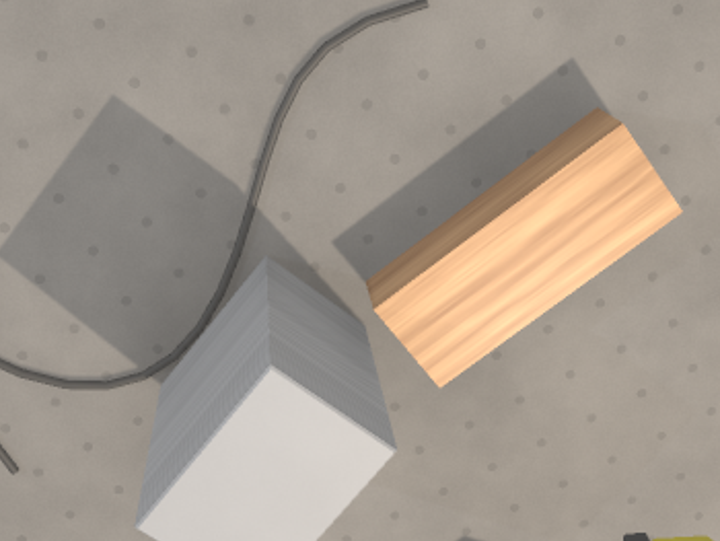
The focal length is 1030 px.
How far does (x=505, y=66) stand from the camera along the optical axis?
34.0cm

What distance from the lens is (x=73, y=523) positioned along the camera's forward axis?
383 millimetres

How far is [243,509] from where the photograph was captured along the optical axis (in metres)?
0.285

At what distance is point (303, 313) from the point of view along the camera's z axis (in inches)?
12.89

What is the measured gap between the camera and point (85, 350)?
1.180ft

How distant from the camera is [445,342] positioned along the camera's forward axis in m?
0.343

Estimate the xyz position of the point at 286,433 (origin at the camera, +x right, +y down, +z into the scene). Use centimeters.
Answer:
(-2.0, 4.4, 27.8)

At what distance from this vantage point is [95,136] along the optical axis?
33.5 cm

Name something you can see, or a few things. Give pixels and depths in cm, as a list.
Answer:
- block (521, 245): 33.4 cm
- box (264, 428): 27.7 cm

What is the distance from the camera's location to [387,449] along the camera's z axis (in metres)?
0.282
